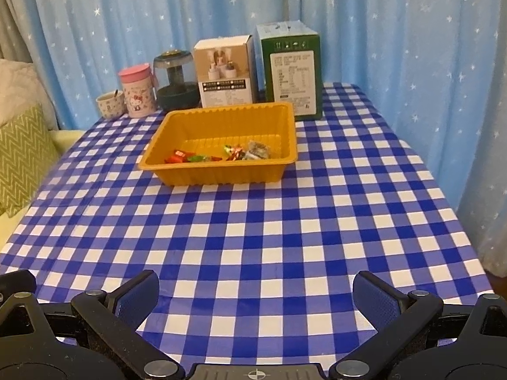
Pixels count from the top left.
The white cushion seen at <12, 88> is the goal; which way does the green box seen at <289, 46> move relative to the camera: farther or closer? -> farther
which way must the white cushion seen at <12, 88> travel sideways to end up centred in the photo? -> right
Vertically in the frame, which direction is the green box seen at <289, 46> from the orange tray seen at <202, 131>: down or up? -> up
